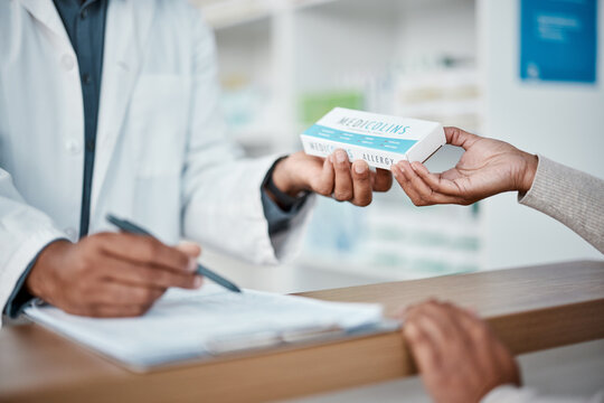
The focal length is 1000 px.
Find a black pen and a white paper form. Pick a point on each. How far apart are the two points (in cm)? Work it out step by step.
Black pen: at (199, 266), depth ~ 81.5 cm
White paper form: at (207, 325), depth ~ 74.8 cm
Gap across the image ~ 4.1 cm
Depth gap = 81.5 - 74.8 = 6.7 cm
Straight-line distance = sqrt(gap across the image**2 + depth gap**2) = sqrt(4.1**2 + 6.7**2) = 7.9 cm
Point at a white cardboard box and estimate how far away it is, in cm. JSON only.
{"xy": [373, 137], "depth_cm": 104.1}
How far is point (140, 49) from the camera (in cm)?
135.5
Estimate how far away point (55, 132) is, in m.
1.245
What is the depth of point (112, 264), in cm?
78.0
